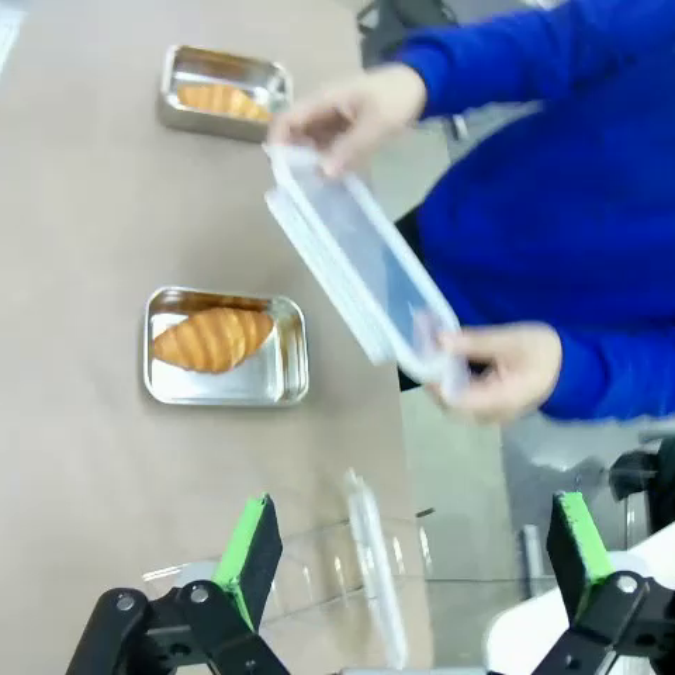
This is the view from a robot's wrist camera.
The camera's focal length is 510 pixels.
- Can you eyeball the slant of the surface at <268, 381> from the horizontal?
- Approximately 2 deg.
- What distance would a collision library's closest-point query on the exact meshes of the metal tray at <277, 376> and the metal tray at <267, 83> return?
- Approximately 242 mm.
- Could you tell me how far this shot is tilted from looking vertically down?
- Approximately 33 deg.
